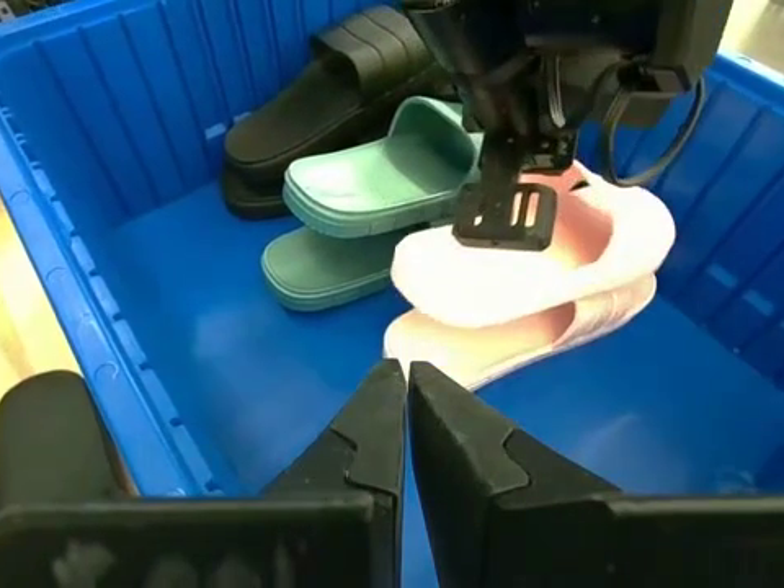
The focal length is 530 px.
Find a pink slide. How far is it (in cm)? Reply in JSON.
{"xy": [512, 304], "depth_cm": 33.5}
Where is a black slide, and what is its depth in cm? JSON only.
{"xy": [374, 67], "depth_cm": 46.3}
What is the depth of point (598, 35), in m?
0.196
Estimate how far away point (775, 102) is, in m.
0.338
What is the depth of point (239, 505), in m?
0.036
